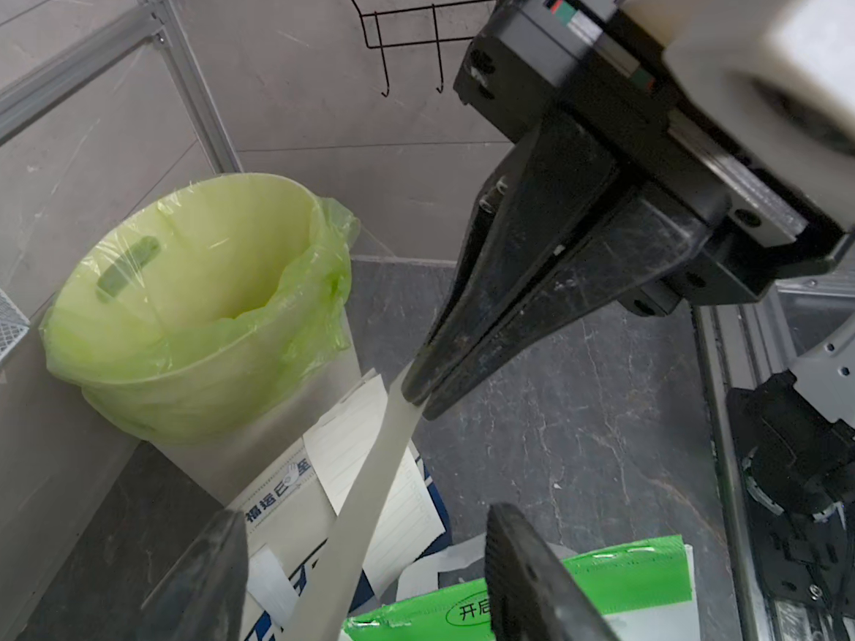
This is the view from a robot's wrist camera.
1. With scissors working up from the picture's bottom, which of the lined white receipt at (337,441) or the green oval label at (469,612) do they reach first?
the green oval label
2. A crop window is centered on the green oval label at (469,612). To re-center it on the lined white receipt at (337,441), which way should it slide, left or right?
left
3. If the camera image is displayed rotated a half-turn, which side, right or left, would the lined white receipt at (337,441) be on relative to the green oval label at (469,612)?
right
